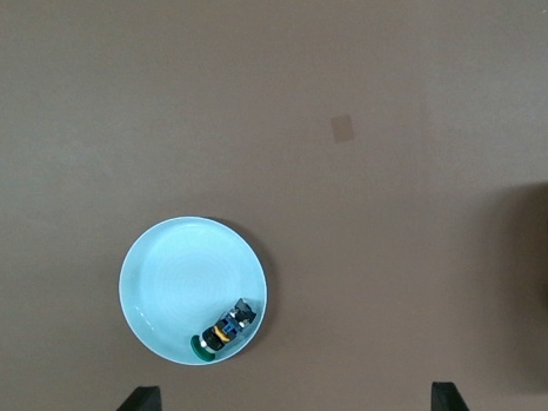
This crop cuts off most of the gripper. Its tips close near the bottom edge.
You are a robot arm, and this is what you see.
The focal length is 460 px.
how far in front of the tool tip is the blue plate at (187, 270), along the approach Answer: Approximately 40.4 centimeters.
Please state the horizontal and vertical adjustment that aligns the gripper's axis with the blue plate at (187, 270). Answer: Go 16.7 centimeters to the left and 3.7 centimeters down.
